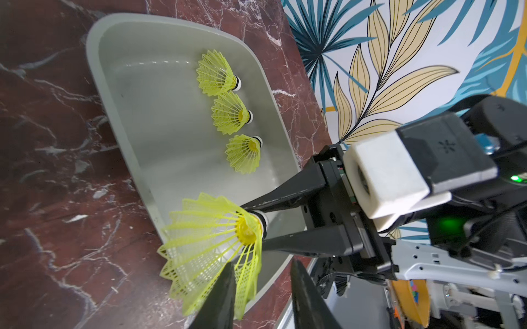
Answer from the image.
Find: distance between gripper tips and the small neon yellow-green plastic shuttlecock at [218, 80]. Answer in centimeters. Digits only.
30.2
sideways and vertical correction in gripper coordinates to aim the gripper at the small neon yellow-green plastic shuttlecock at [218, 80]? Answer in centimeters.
7.7 to the left; 6.4 up
